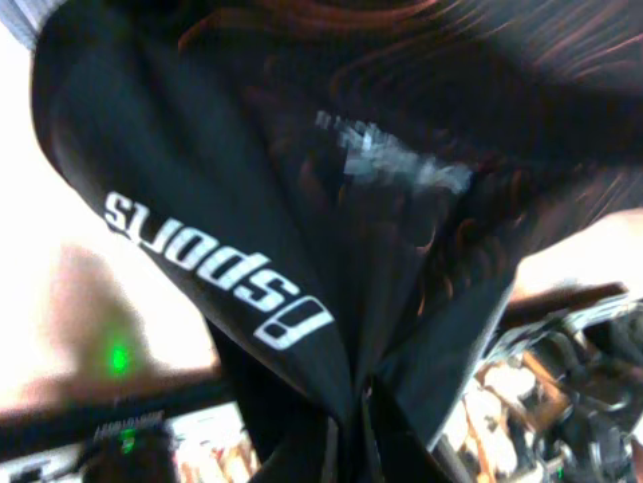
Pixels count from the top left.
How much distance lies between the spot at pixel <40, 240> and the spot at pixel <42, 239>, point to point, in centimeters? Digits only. 0.1
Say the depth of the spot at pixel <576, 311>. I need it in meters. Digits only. 0.571
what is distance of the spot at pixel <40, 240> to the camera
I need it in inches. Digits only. 8.9
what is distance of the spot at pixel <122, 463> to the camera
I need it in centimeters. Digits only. 31.2
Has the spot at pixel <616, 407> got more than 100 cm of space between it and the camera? no
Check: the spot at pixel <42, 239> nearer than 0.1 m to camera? no
